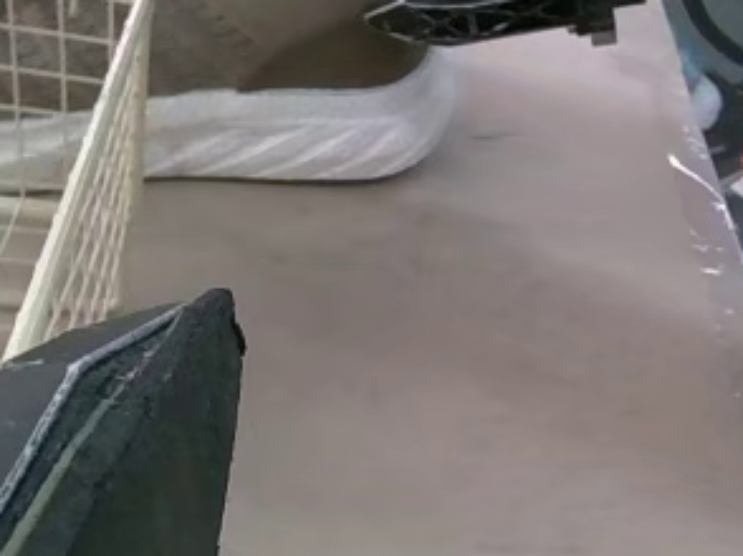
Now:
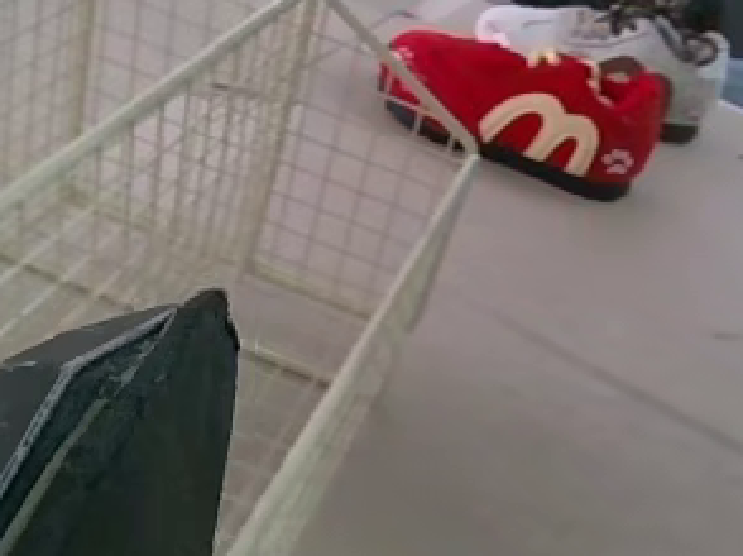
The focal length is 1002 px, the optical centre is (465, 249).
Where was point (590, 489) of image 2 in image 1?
[387, 343]
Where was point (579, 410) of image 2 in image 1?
[353, 260]
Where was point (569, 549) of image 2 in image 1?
[383, 418]
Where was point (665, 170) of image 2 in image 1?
out of view
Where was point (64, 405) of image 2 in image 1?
on the gripper
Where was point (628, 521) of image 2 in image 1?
[437, 367]
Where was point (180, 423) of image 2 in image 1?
on the gripper
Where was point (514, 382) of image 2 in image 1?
[271, 249]
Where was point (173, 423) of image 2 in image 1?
on the gripper
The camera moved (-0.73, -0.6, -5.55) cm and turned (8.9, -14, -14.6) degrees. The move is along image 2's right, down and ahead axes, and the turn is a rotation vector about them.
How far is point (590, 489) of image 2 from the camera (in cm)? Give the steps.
Match in image 1: (387, 343)
Lens distortion: small
With the camera's turn undone = (387, 343) rotated by (-8.9, 14, 14.6) degrees = (590, 512)
Disparity in y = 512 - 489 = 23 px
Pixels from centre = 512 - 249 = 263 px
Depth = (focal length · move down - pixels from centre · move ahead) / disparity = (1002 · (-0.6) - 263 · (-5.55)) / 23 = (-601.2 - (-1459.65)) / 23 = 858.45 / 23 = 37.3 cm
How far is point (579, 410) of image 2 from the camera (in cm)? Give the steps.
Match in image 1: (353, 260)
Lens distortion: small
With the camera's turn undone = (353, 260) rotated by (-8.9, 14, 14.6) degrees = (578, 419)
Disparity in y = 419 - 410 = 9 px, too small to triangulate
Estimated depth ≈ 40.2 cm
